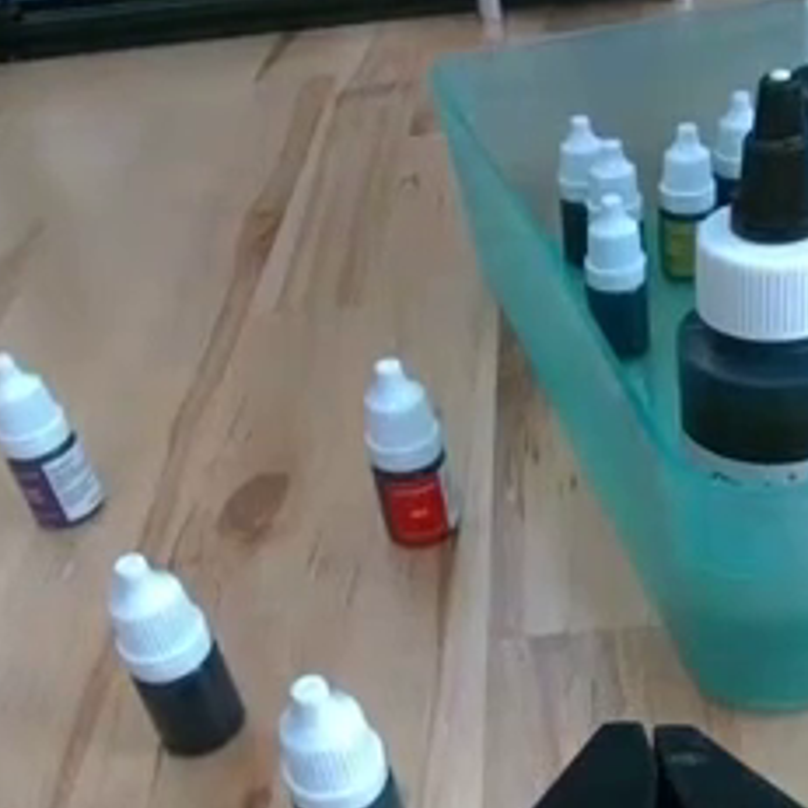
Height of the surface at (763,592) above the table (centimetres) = 4.4
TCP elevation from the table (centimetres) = 9.9
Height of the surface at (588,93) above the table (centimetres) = 5.2
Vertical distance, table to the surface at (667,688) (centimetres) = 0.0
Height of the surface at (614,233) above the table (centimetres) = 3.5
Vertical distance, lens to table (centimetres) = 18.6
